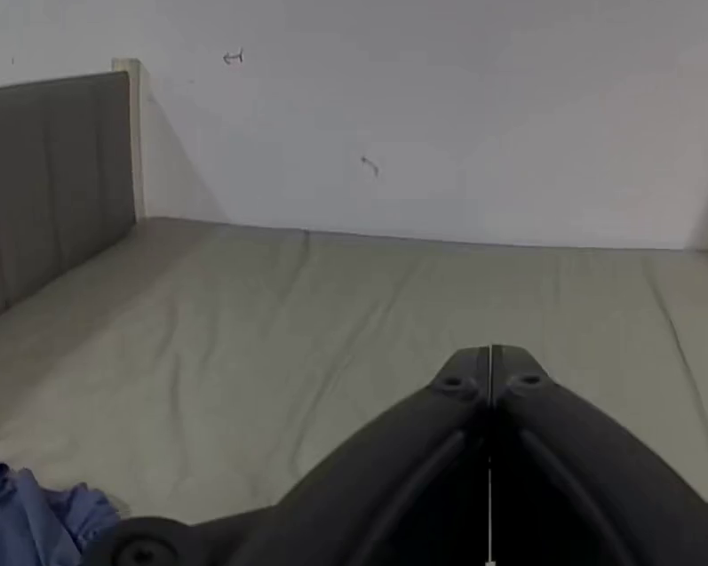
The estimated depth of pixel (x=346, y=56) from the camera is 1024 mm.
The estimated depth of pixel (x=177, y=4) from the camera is 1033 mm.
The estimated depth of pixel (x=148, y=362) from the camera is 703 mm.
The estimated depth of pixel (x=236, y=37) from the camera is 1045 mm.
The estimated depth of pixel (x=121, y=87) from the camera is 1045 mm.
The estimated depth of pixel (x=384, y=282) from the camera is 953 mm.
